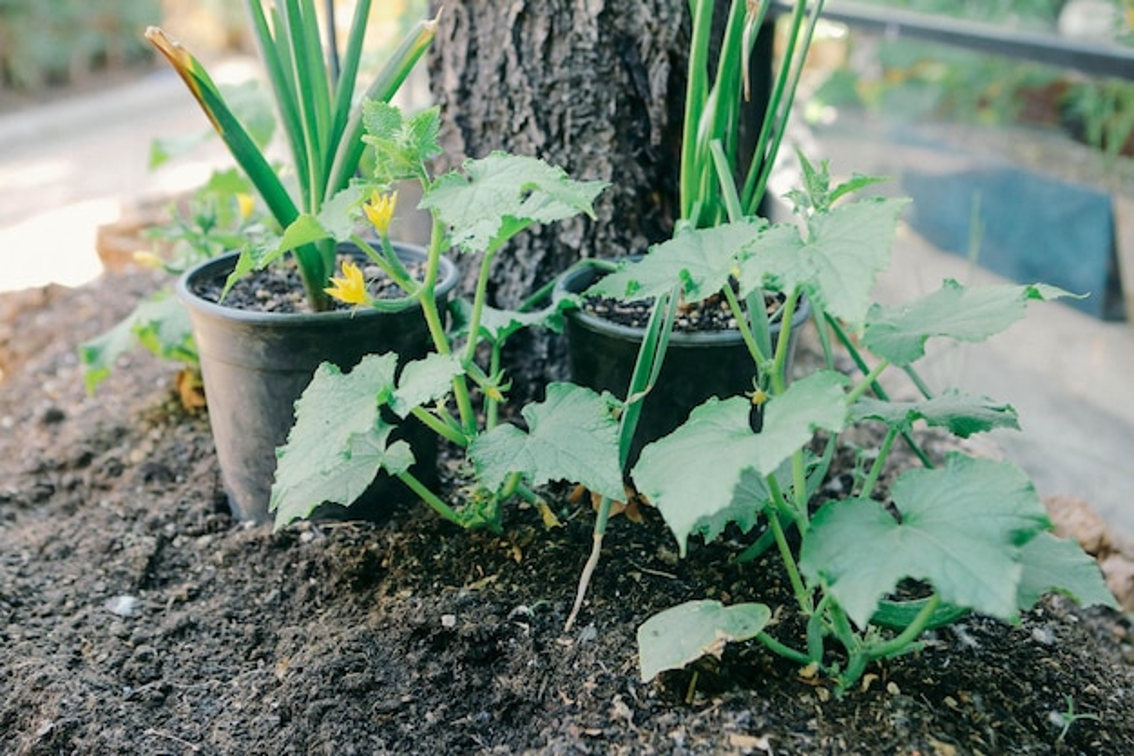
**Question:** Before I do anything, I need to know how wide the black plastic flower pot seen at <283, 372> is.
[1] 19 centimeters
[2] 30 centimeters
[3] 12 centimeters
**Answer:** 1

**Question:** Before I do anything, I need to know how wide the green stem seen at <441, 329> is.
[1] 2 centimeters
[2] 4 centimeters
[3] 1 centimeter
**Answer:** 3

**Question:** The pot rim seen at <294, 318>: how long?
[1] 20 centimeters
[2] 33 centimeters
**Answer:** 1

